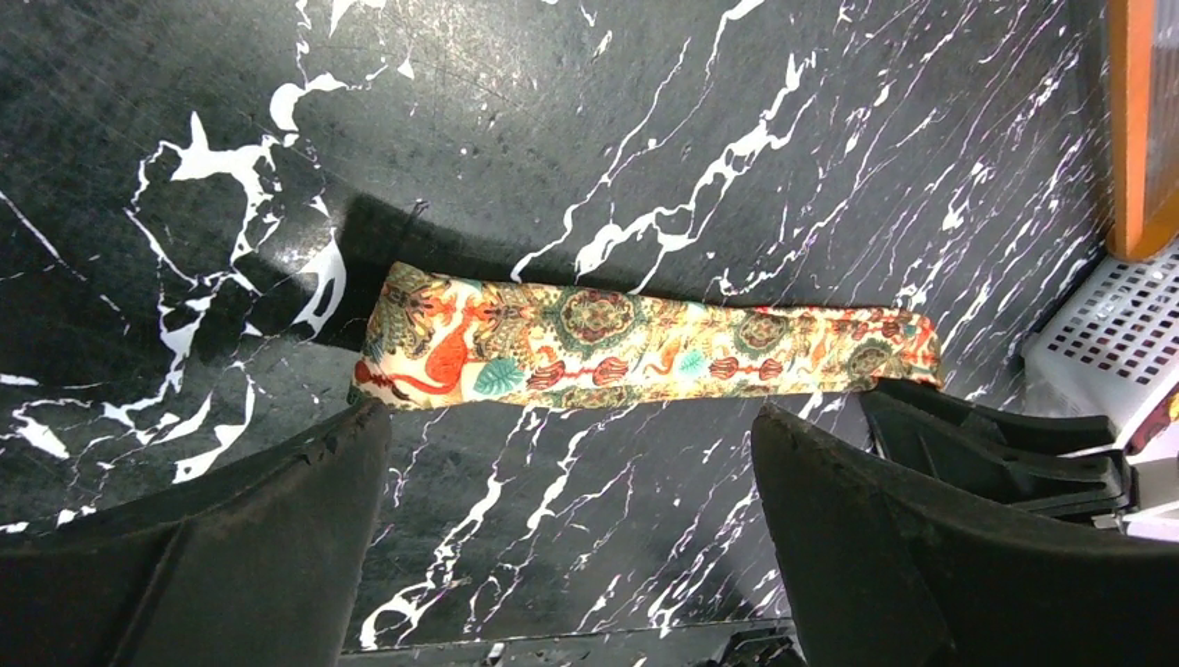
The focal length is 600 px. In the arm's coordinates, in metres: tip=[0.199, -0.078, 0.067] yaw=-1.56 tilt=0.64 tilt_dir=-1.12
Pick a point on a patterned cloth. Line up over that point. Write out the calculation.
Patterned cloth: pixel (526, 343)
Where the gripper would land: (509, 349)
Error right in the picture ≈ 0.006 m
Error up in the picture ≈ -0.001 m
Picture right, in the arm's axes = (cos(yaw), sin(yaw)) = (cos(-1.56), sin(-1.56)) = (0.011, -1.000)
Picture up, in the arm's axes = (-sin(yaw), cos(yaw)) = (1.000, 0.011)
Move = error right × picture right + error up × picture up = 0.006 × (0.011, -1.000) + (-0.001) × (1.000, 0.011) = (-0.001, -0.006) m
New position = tip + move = (0.199, -0.078) + (-0.001, -0.006) = (0.198, -0.084) m
Distance to move = √((-0.001)² + (-0.006)²) = 0.006 m
Lined up already (within 0.02 m)? 0.006 < 0.02, so yes
